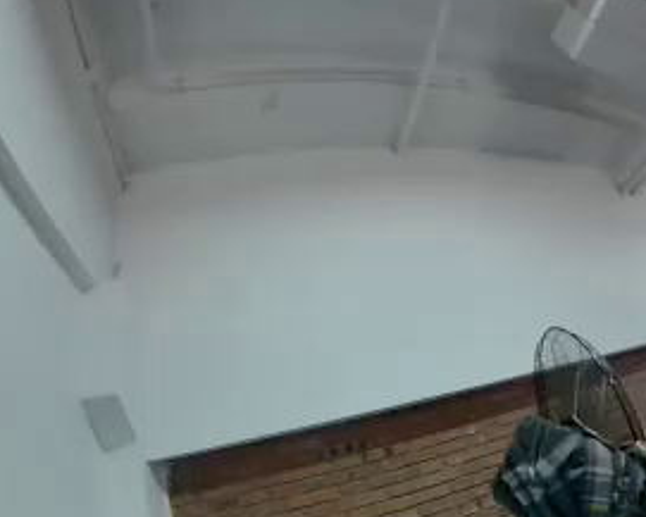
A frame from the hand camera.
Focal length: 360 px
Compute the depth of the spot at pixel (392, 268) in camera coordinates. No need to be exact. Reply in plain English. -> The spot at pixel (392, 268) appears at a camera distance of 6 ft.
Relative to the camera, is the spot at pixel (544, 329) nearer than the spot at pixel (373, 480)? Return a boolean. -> false
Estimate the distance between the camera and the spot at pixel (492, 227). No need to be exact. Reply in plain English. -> From the lens, the spot at pixel (492, 227) is about 7 ft away.
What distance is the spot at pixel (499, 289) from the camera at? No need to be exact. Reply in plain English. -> The spot at pixel (499, 289) sits 6 ft from the camera.
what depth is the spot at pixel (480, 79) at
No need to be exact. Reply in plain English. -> The spot at pixel (480, 79) is at a depth of 8 ft.
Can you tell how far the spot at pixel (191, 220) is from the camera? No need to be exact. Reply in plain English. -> In camera coordinates, the spot at pixel (191, 220) has a depth of 6 ft.
